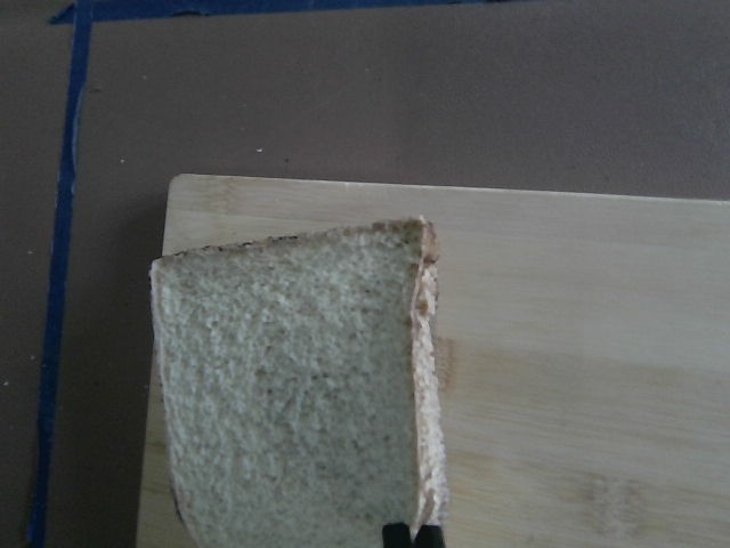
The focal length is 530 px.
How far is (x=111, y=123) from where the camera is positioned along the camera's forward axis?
0.810 ft

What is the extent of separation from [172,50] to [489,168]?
0.505 feet

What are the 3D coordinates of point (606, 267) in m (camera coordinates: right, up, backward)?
(0.083, 0.002, -0.182)

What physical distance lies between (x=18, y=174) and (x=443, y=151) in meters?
0.21

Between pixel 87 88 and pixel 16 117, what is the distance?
0.139 feet

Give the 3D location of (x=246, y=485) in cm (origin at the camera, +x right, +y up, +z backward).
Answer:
(-3.5, -6.2, -15.2)

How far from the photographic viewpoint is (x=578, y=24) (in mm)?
200

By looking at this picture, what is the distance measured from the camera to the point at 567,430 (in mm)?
181

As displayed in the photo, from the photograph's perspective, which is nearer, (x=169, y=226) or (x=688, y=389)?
(x=688, y=389)

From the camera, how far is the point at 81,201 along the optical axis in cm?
24.8

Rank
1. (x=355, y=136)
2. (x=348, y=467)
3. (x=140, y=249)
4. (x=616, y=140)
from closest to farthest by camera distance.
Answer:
(x=348, y=467), (x=616, y=140), (x=355, y=136), (x=140, y=249)

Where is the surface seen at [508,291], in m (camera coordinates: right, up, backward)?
(0.051, -0.007, -0.188)

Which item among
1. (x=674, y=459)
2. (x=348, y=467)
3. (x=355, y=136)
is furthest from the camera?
(x=355, y=136)

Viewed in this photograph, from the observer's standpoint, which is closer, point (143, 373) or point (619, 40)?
point (619, 40)

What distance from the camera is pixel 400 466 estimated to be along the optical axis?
0.480 ft

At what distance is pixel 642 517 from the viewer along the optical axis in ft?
0.57

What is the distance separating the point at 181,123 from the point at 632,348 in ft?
0.67

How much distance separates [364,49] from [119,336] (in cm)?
16.6

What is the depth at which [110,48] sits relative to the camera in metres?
0.25

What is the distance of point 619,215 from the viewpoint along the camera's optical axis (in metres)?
0.18

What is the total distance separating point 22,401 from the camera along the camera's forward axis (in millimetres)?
250

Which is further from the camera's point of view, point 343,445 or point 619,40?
point 619,40
